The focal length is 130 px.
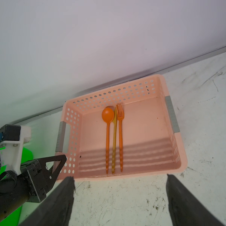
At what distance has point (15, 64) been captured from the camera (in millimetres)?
356

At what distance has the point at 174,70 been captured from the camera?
391 millimetres

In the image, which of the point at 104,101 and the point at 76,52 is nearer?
the point at 76,52

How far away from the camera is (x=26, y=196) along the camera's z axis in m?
0.239

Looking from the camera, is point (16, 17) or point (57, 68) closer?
point (16, 17)

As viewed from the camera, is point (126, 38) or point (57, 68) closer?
point (126, 38)

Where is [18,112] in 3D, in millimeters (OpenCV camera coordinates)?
(-391, -2, 542)

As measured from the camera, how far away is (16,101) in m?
0.482

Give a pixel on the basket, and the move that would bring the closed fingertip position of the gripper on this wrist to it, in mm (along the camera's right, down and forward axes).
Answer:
[115,91], offset (6, -105, 266)

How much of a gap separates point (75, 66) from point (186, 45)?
1.106 ft

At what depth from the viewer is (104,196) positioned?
1.067 feet

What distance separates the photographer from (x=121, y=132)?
0.370m

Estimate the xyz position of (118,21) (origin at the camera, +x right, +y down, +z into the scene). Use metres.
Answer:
(0.012, -0.200, 0.290)

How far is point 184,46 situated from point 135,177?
0.373 metres

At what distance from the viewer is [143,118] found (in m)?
0.364

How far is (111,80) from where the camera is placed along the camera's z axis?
0.447 metres

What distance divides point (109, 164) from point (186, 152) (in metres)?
0.196

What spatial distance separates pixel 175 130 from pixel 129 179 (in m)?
0.166
